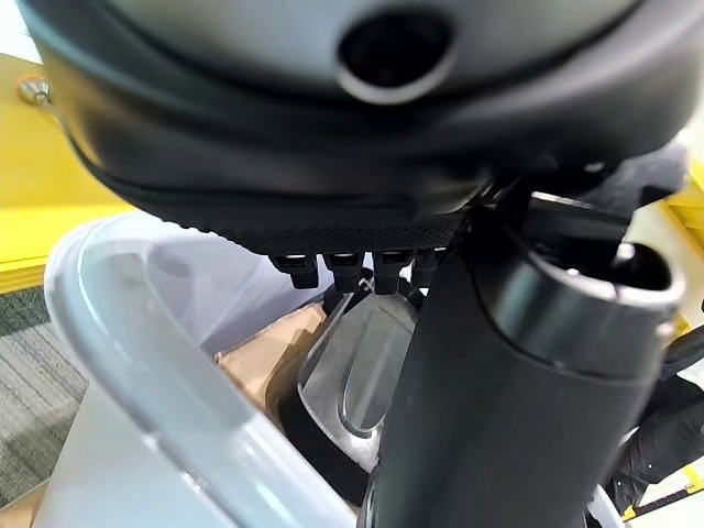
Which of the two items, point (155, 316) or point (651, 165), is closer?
point (651, 165)

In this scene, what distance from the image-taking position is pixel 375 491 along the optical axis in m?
0.098

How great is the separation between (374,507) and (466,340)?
6.5 centimetres

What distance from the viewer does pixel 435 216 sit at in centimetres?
7.5

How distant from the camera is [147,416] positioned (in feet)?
0.358

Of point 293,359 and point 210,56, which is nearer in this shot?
point 210,56

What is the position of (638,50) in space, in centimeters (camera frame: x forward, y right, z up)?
(4.1, 3.4, 2.8)

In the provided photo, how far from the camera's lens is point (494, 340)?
0.062 m

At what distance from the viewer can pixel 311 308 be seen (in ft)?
1.031

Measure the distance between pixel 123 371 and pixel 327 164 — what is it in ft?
0.331

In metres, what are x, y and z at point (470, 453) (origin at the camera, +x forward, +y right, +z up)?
(0.070, 0.021, -0.036)

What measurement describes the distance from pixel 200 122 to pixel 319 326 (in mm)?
256

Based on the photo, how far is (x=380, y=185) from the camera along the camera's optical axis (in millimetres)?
57

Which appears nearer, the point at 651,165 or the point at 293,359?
the point at 651,165

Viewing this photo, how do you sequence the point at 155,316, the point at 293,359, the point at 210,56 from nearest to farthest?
the point at 210,56 < the point at 155,316 < the point at 293,359

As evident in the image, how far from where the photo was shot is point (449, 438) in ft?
0.235

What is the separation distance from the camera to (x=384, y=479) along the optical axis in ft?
0.299

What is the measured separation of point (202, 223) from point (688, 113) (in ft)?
0.275

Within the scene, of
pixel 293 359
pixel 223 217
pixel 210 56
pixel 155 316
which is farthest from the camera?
pixel 293 359

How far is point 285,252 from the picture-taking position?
92 mm

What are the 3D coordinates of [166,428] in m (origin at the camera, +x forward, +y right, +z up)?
(0.111, -0.067, -0.050)

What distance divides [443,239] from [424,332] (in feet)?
0.079

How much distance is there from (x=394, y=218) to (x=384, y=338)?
0.271 meters
